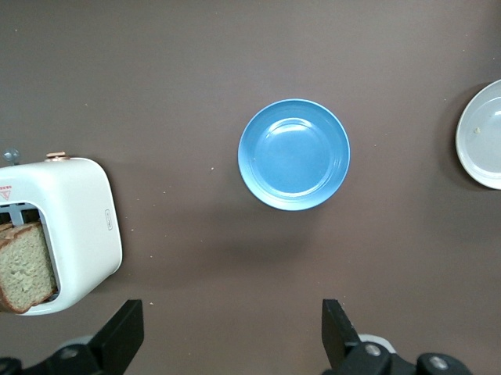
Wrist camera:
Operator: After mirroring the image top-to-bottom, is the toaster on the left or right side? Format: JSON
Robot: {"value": "left"}
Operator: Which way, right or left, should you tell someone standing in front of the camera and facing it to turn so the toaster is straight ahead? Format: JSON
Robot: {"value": "right"}
